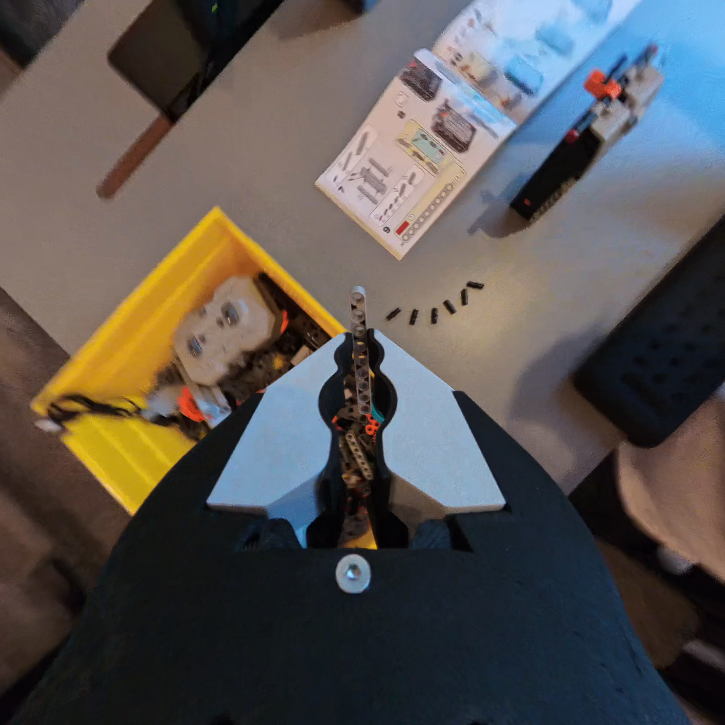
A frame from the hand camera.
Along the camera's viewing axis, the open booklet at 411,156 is 31 centimetres out.
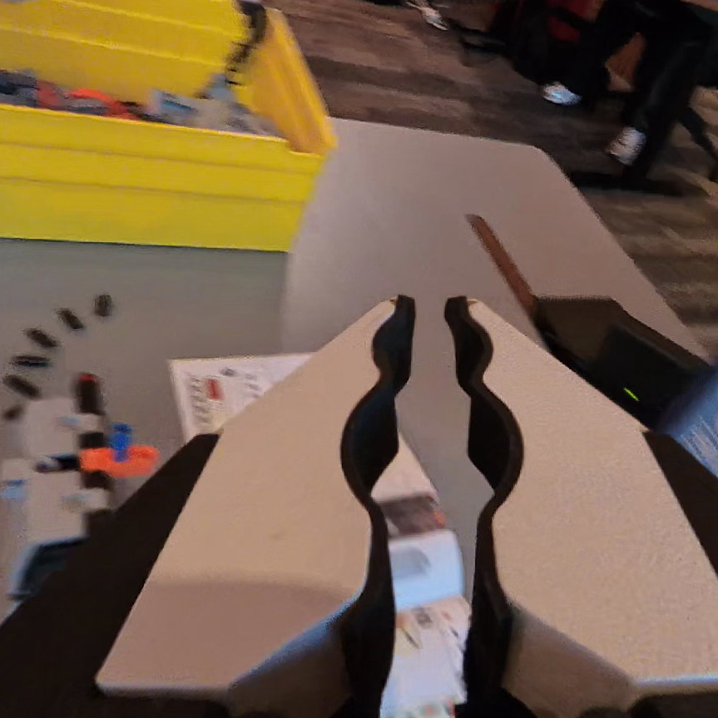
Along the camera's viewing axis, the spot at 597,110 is 298 centimetres out.
